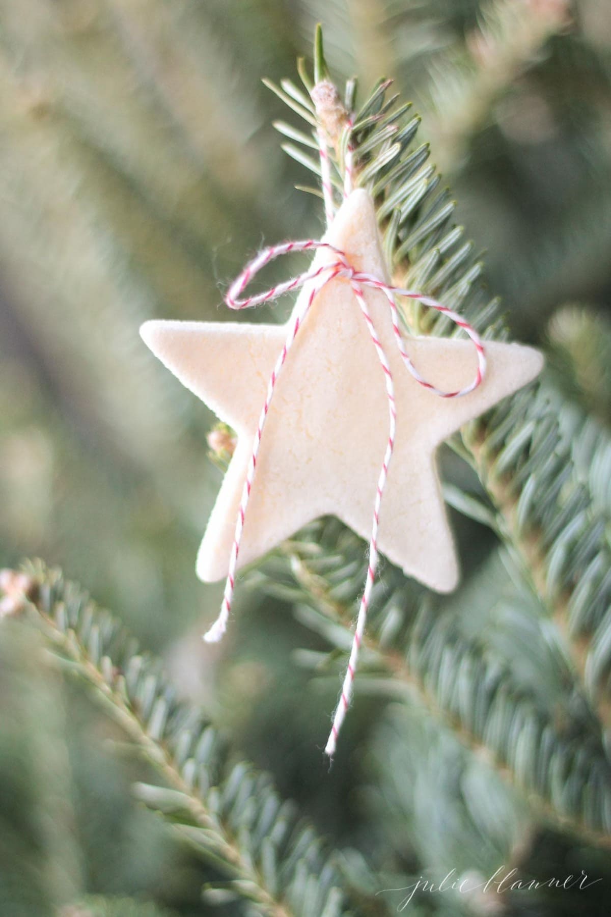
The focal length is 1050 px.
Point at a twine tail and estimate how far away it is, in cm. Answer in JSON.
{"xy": [376, 527], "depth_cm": 20.2}
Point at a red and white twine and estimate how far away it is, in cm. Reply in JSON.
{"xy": [296, 325], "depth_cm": 19.8}
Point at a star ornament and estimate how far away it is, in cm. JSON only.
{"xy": [335, 414], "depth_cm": 20.3}
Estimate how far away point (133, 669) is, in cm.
21.8
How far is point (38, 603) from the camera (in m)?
0.217
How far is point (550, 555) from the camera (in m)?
0.201
